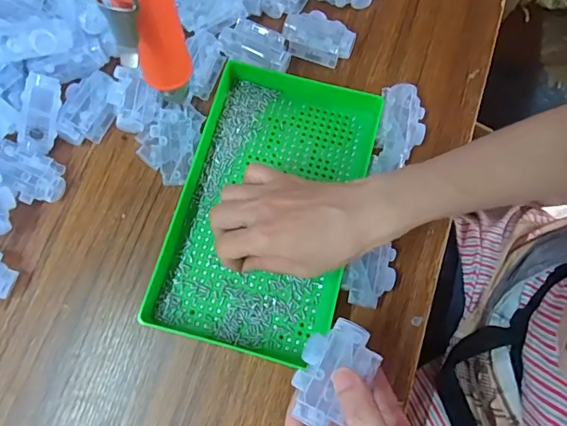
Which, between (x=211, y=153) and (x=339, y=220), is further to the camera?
(x=211, y=153)

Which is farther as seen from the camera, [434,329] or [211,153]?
[434,329]

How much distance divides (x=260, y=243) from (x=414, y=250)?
157 millimetres

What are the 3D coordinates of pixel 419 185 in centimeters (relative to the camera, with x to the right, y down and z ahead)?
(9.3, -1.9, 31.9)

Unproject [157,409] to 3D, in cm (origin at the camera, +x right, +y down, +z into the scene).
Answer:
(-10.2, 16.0, 37.9)

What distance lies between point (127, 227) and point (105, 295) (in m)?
0.062

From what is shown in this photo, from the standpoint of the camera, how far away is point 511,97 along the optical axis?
117.7 cm

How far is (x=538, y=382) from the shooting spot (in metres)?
0.371

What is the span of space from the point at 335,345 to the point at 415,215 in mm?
103

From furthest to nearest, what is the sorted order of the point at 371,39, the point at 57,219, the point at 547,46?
the point at 547,46
the point at 371,39
the point at 57,219

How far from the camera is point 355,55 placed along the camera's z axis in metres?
0.473

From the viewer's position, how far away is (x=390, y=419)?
1.032 feet

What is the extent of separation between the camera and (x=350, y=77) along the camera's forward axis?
0.466 metres

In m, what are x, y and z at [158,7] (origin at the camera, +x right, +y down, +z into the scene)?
(-0.069, -0.113, 0.256)

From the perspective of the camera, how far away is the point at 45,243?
16.32 inches

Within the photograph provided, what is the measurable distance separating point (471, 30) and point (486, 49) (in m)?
0.025

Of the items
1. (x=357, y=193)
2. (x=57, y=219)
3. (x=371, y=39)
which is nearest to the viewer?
(x=357, y=193)

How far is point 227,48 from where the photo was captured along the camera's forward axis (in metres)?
0.451

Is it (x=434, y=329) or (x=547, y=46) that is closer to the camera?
(x=434, y=329)

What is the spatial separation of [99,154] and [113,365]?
0.630 feet

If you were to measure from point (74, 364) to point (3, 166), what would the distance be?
180 millimetres

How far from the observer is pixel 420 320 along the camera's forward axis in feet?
1.322

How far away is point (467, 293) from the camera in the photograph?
503 mm
